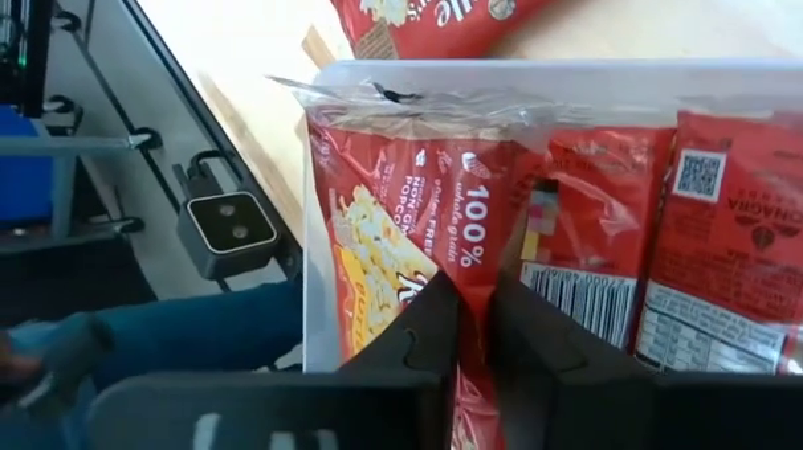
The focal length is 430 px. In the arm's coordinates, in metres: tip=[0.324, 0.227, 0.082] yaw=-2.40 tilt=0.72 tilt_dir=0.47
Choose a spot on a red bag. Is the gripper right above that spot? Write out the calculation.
Red bag: at (396, 260)
Going straight down, the gripper lands at: (537, 254)
Offset right in the picture ≈ -0.016 m
Offset up in the picture ≈ 0.006 m
Picture right, in the arm's axes = (cos(yaw), sin(yaw)) = (cos(-2.40), sin(-2.40)) = (-0.737, -0.675)
Picture up, in the arm's axes = (-sin(yaw), cos(yaw)) = (0.675, -0.737)
Move = offset right × picture right + offset up × picture up = -0.016 × (-0.737, -0.675) + 0.006 × (0.675, -0.737) = (0.016, 0.006) m
Goal = tip + move = (0.324, 0.227) + (0.016, 0.006) = (0.340, 0.233) m
Distance to move = √(0.016² + 0.006²) = 0.017 m
Lined up (within 0.02 m)? 0.017 < 0.02, so yes
